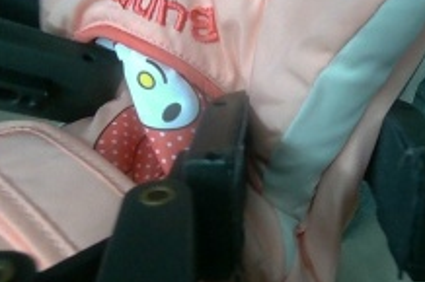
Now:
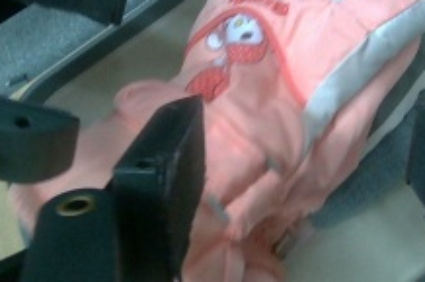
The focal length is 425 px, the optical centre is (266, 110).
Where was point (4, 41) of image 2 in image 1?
out of view
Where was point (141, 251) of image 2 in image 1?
on the gripper
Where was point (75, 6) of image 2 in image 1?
moved
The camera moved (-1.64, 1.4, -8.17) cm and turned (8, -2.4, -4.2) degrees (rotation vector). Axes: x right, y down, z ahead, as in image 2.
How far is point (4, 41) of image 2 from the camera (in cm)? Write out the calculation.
In image 1: out of view, so can't triangulate
Depth by eye ~ 122.6 cm
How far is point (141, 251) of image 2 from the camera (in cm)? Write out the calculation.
In image 1: it moves with the camera, so can't triangulate
Depth by eye ~ 7.0 cm
